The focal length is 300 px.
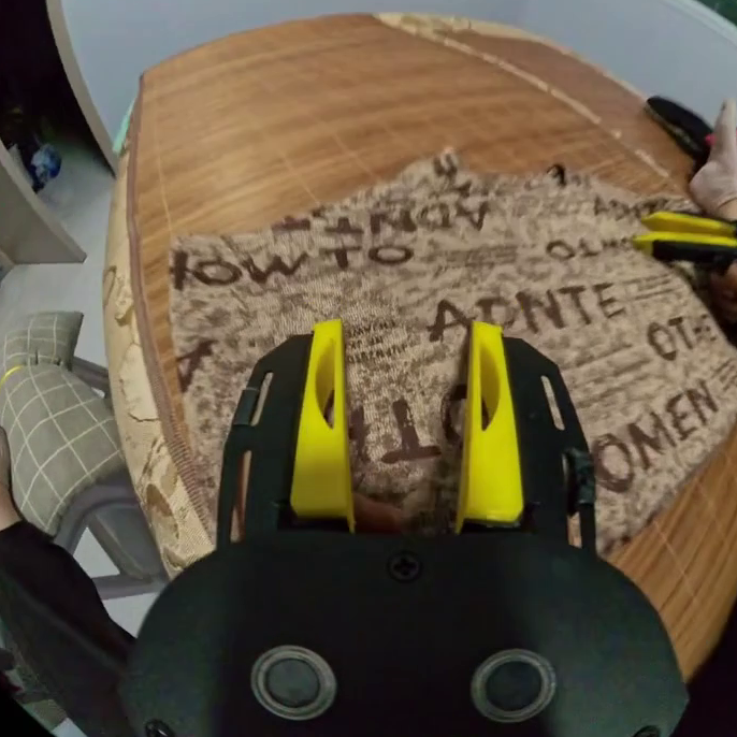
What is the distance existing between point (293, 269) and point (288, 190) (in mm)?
150

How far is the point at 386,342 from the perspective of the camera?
22.6 centimetres

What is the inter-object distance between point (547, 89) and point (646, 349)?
78.8cm

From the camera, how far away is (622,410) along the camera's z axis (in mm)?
198

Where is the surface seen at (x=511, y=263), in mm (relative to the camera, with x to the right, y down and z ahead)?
(139, -100, 260)

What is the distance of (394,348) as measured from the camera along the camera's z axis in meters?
0.225

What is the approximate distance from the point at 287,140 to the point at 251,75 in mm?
408

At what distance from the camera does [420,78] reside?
1.485 feet

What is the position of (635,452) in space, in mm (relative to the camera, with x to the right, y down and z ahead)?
(210, 76, 179)

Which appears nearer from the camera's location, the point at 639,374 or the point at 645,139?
the point at 639,374

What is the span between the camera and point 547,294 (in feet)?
0.799

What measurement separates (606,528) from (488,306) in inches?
7.84

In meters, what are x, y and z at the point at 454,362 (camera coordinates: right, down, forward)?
(0.065, -0.004, 0.221)

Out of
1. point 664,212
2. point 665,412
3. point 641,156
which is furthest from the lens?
point 641,156

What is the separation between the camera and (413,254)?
268 millimetres

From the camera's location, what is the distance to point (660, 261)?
26.3cm

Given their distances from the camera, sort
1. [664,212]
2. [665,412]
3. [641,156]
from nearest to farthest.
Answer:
[665,412] < [664,212] < [641,156]

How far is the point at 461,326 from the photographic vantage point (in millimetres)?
229

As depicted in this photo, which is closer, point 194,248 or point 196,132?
point 194,248

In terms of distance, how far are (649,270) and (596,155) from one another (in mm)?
325

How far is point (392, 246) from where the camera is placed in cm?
27.2

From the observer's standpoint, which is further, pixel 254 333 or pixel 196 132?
pixel 196 132

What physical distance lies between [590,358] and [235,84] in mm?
850
